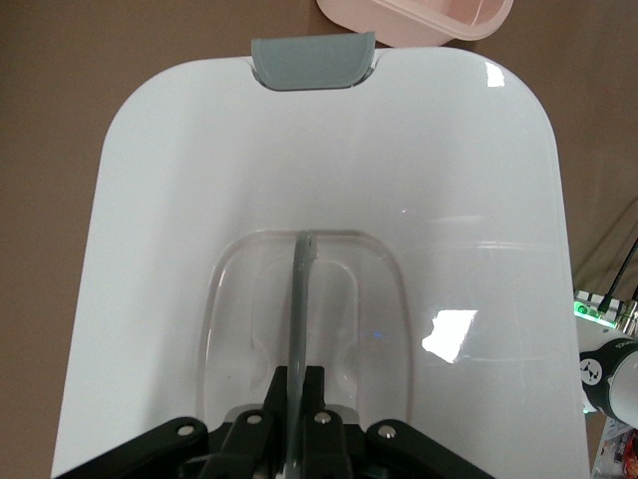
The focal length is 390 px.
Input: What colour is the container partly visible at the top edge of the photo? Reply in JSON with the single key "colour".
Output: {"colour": "pink"}
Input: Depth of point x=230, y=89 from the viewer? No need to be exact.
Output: 195 millimeters.
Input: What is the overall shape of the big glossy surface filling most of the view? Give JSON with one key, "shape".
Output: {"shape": "rounded rectangle"}
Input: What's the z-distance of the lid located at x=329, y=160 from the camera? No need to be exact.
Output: 194 millimeters.
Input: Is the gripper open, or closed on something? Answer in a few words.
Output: Closed on a thin upright strip
